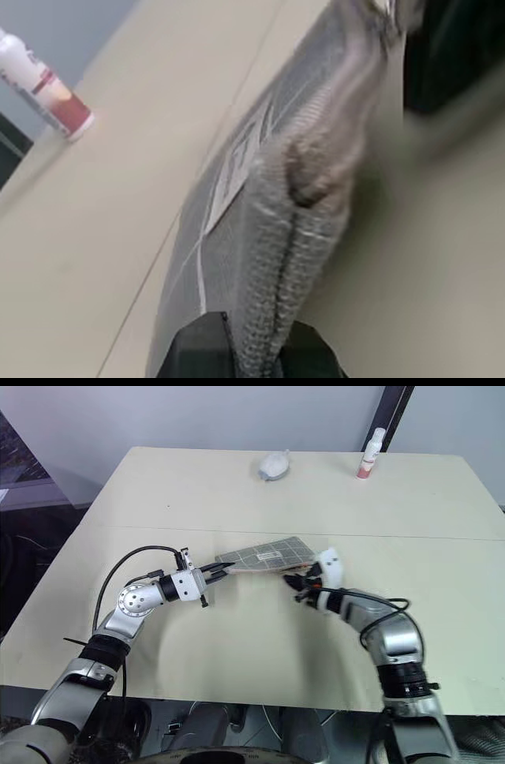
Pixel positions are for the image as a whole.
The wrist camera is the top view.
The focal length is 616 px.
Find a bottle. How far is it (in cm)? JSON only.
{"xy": [31, 73], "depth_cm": 55.8}
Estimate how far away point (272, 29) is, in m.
0.401
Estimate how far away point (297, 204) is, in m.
0.072
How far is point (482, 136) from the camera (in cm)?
18.8
